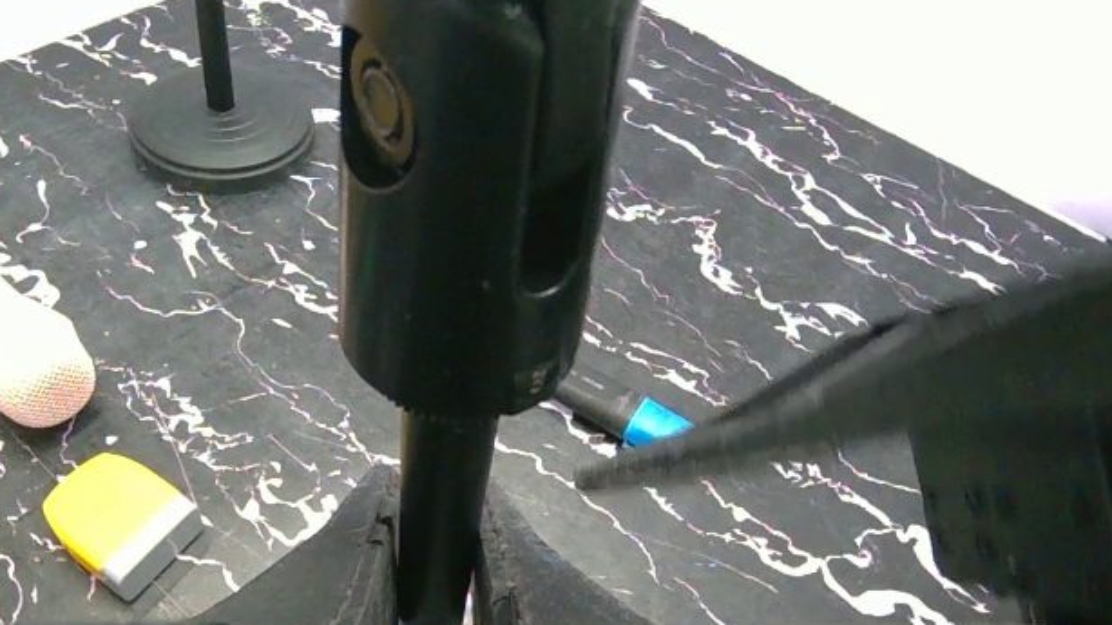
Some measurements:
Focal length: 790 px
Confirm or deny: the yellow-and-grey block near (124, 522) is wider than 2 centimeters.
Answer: yes
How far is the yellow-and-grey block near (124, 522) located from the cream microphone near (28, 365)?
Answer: 8.0 centimeters
